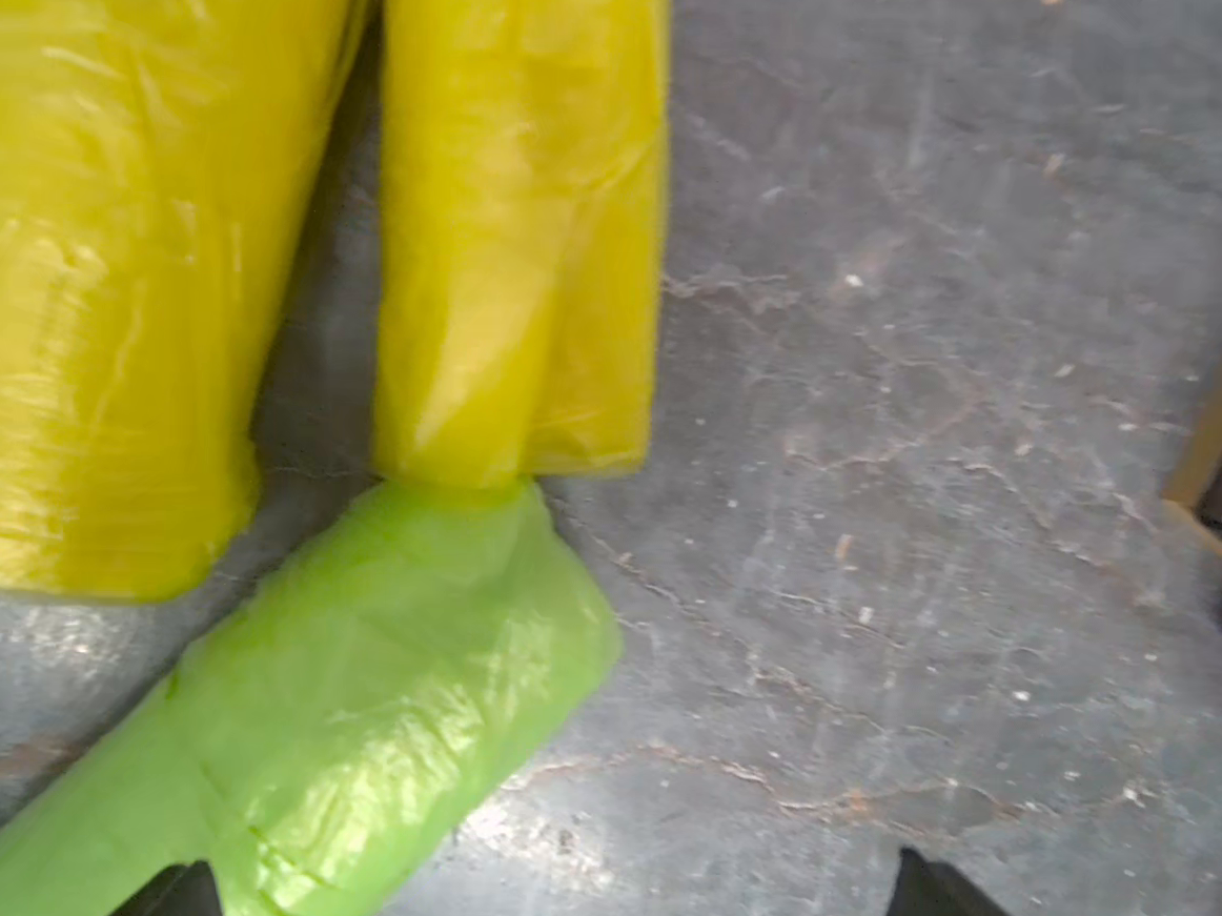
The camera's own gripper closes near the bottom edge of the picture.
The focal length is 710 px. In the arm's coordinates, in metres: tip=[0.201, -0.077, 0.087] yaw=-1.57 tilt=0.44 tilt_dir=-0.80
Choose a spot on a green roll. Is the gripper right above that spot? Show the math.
Green roll: at (348, 713)
Spot straight below the gripper: (485, 782)
Offset right in the image ≈ -0.023 m
Offset up in the image ≈ 0.017 m
Image right, in the arm's axes = (cos(yaw), sin(yaw)) = (cos(-1.57), sin(-1.57)) = (0.001, -1.000)
Image up, in the arm's axes = (-sin(yaw), cos(yaw)) = (1.000, 0.001)
Move = offset right · image right + offset up · image up = -0.023 · (0.001, -1.000) + 0.017 · (1.000, 0.001) = (0.017, 0.023) m
Goal = tip + move = (0.201, -0.077) + (0.017, 0.023) = (0.218, -0.054) m
Length of the move = √(0.017² + 0.023²) = 0.029 m
Lined up (within 0.02 m)? 0.029 ≥ 0.02, so no
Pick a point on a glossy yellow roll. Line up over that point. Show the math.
Glossy yellow roll: at (109, 52)
Spot straight below the gripper: (485, 782)
Offset right in the image ≈ -0.048 m
Offset up in the image ≈ 0.106 m
Image right, in the arm's axes = (cos(yaw), sin(yaw)) = (cos(-1.57), sin(-1.57)) = (0.001, -1.000)
Image up, in the arm's axes = (-sin(yaw), cos(yaw)) = (1.000, 0.001)
Move = offset right · image right + offset up · image up = -0.048 · (0.001, -1.000) + 0.106 · (1.000, 0.001) = (0.106, 0.048) m
Goal = tip + move = (0.201, -0.077) + (0.106, 0.048) = (0.307, -0.029) m
Length of the move = √(0.106² + 0.048²) = 0.116 m
Lined up before the move (within 0.02 m)? 0.116 ≥ 0.02, so no
